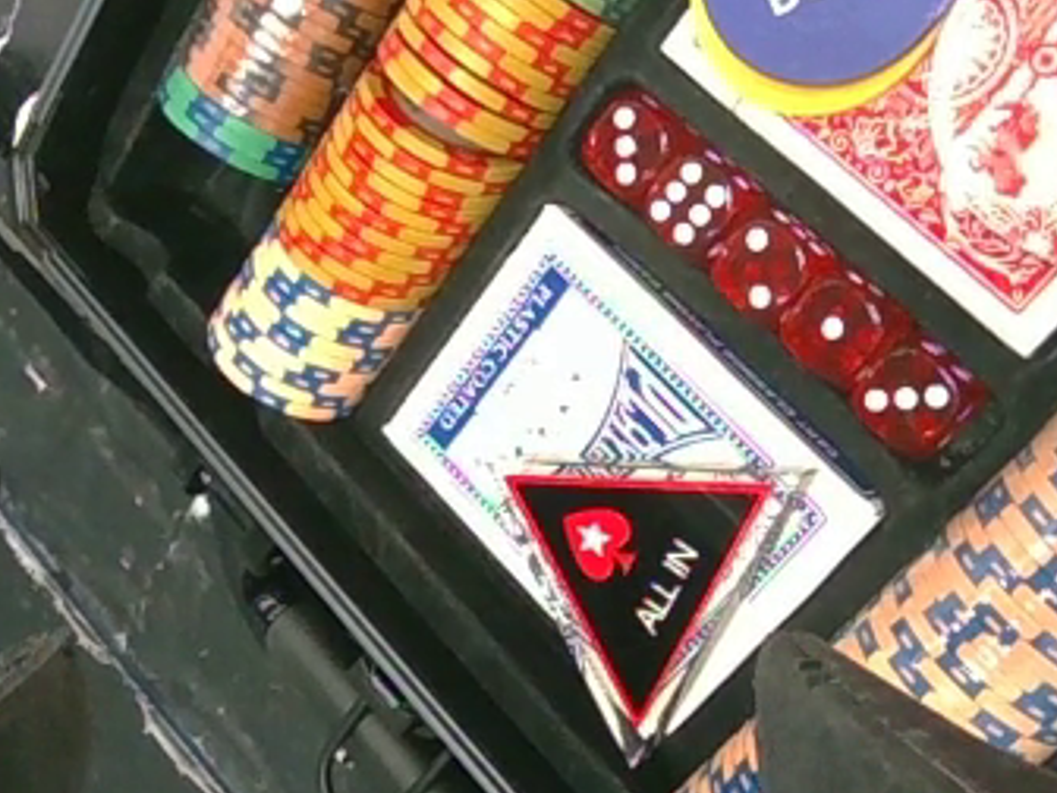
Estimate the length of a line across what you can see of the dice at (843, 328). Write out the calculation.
Physical size ≈ 1.8 cm
Edges: (805, 368), (878, 294)
Size in pixels = √((878 − 805)² + (368 − 294)²) = 104 px
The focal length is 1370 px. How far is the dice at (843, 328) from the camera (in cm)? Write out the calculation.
Distance = focal length × physical size ÷ size in pixels = 1370 × 1.8 ÷ 104 = 23.7 cm
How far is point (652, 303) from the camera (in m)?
0.27
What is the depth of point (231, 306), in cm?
30.3
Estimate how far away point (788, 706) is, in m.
0.13
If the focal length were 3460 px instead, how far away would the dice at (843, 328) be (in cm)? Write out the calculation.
Distance = focal length × physical size ÷ size in pixels = 3460 × 1.8 ÷ 104 = 59.9 cm
